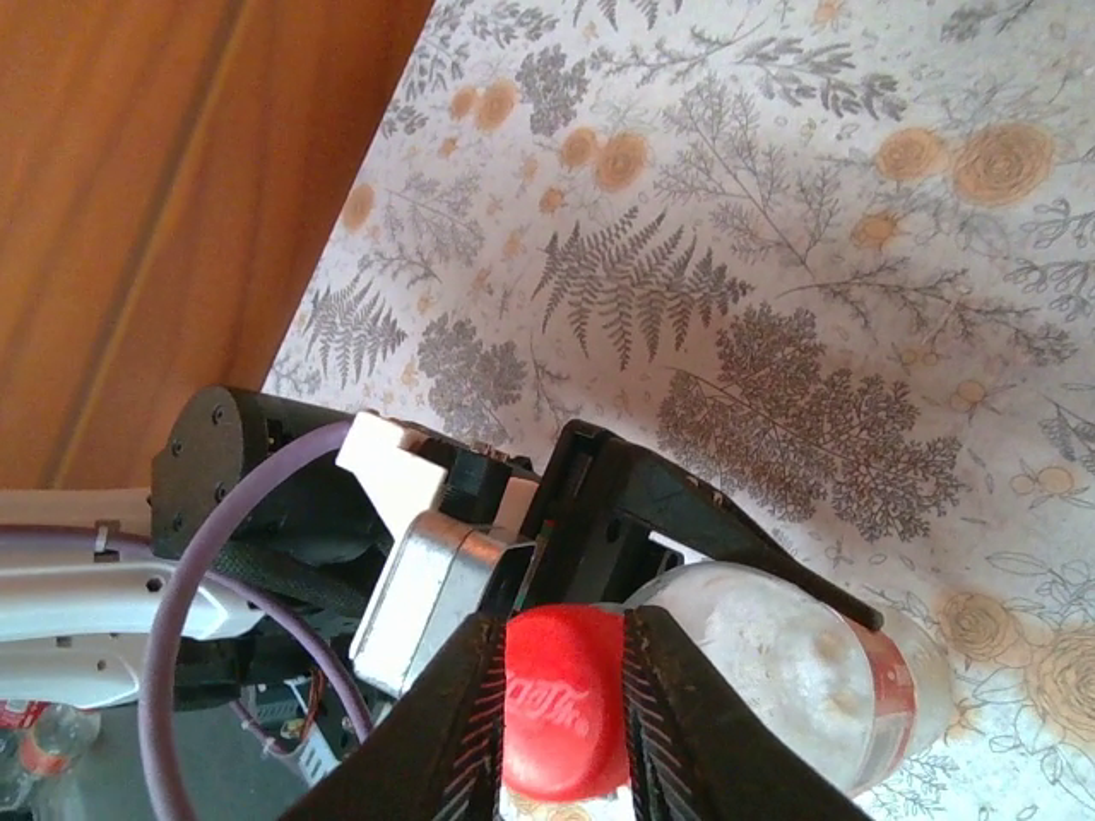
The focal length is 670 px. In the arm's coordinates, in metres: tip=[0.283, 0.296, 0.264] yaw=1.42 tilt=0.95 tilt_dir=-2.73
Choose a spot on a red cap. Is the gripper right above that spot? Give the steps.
Red cap: at (565, 702)
Where the gripper would land: (622, 635)
Error right in the picture ≈ -0.008 m
Error up in the picture ≈ -0.010 m
Picture right, in the arm's axes = (cos(yaw), sin(yaw)) = (cos(1.42), sin(1.42)) = (0.150, 0.989)
Picture up, in the arm's axes = (-sin(yaw), cos(yaw)) = (-0.989, 0.150)
Move = error right × picture right + error up × picture up = -0.008 × (0.150, 0.989) + (-0.010) × (-0.989, 0.150) = (0.009, -0.009) m
Goal = tip + move = (0.283, 0.296) + (0.009, -0.009) = (0.292, 0.287) m
Distance to move = √(0.009² + (-0.009)²) = 0.013 m
Lined up (within 0.02 m)? 0.013 < 0.02, so yes
